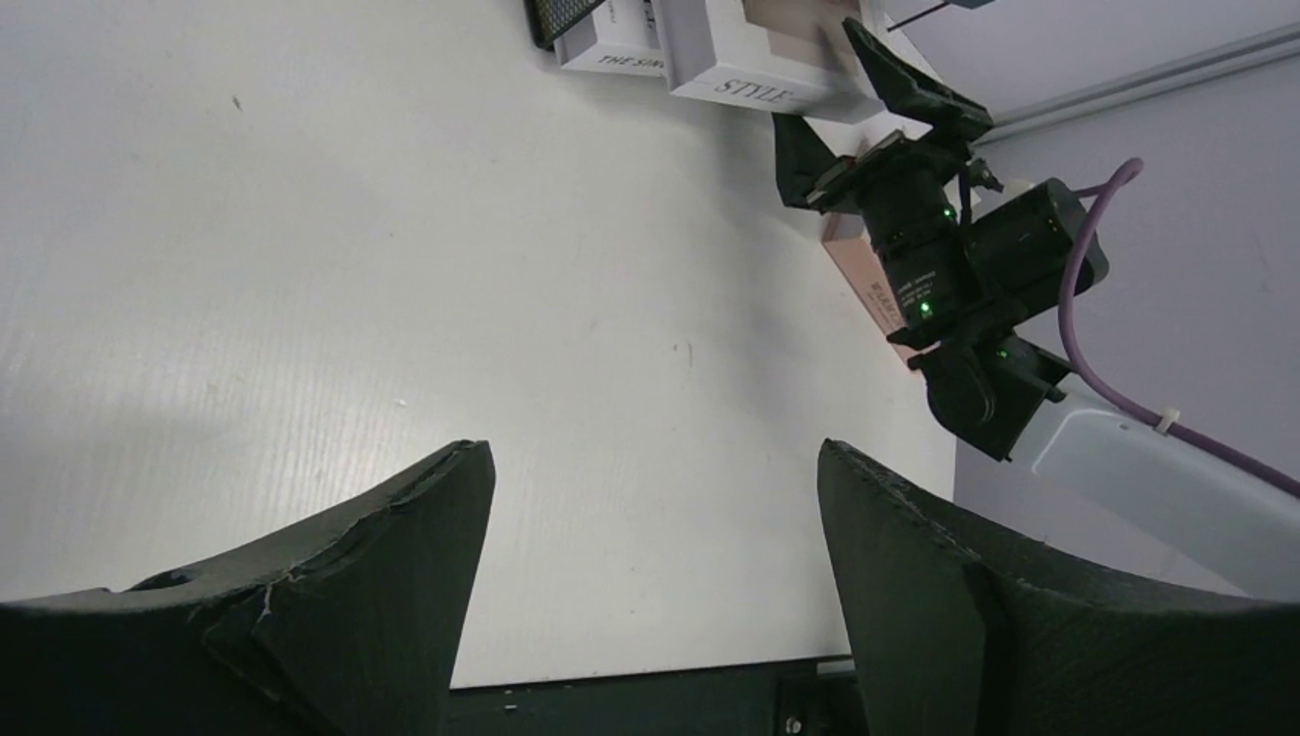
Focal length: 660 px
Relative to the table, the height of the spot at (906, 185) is 0.15 m.
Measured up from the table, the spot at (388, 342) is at 0.00 m.
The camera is 0.35 m above the table.
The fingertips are 0.24 m off the table.
